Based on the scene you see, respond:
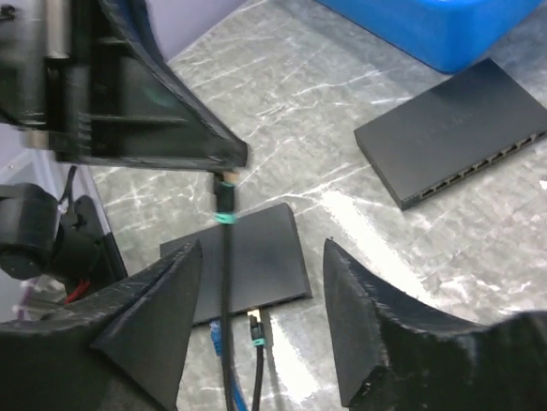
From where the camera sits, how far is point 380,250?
36.4 centimetres

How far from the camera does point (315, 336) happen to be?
351 millimetres

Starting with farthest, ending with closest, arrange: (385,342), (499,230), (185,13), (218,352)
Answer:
(185,13) > (218,352) > (499,230) > (385,342)

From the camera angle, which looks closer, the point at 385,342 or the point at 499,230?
the point at 385,342

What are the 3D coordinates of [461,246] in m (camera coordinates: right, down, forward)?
(0.174, 0.038, 0.340)

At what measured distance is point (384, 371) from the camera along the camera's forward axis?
2.63 inches

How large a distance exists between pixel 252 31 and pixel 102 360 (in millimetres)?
581

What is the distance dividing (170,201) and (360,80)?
0.287 m

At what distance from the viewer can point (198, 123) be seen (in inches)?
7.66

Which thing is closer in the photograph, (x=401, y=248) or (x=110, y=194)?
(x=401, y=248)

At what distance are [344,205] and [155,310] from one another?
0.321m

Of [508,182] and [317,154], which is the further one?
[317,154]

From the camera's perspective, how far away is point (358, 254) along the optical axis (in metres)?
0.369

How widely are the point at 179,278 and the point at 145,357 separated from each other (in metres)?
0.032

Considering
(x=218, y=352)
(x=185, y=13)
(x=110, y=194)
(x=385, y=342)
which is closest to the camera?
(x=385, y=342)

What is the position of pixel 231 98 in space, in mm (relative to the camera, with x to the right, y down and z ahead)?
(-60, -150, 521)

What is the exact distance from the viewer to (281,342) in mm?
360

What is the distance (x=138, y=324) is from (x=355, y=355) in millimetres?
52

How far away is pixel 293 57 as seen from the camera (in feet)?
1.686

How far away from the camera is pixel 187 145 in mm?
196

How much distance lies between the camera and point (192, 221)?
457 millimetres

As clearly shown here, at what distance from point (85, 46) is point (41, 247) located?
268 millimetres

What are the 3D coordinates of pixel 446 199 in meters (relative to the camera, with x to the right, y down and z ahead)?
(0.170, -0.006, 0.362)
